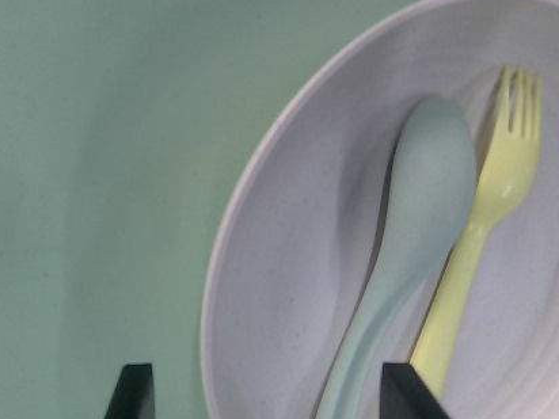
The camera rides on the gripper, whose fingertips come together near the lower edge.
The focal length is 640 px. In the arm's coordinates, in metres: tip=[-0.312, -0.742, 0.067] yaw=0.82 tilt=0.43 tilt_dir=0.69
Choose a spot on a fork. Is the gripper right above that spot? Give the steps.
Fork: at (468, 251)
Going straight down, the gripper lands at: (209, 343)
Error right in the image ≈ 0.104 m
Error up in the image ≈ 0.016 m
Image right, in the arm's axes = (cos(yaw), sin(yaw)) = (cos(0.82), sin(0.82)) = (0.682, 0.731)
Image up, in the arm's axes = (-sin(yaw), cos(yaw)) = (-0.731, 0.682)
Move = error right * image right + error up * image up = 0.104 * (0.682, 0.731) + 0.016 * (-0.731, 0.682) = (0.059, 0.087) m
New position = tip + move = (-0.312, -0.742) + (0.059, 0.087) = (-0.253, -0.655) m
Distance to move = sqrt(0.059^2 + 0.087^2) = 0.105 m
Lined up (within 0.02 m)? 0.105 >= 0.02, so no
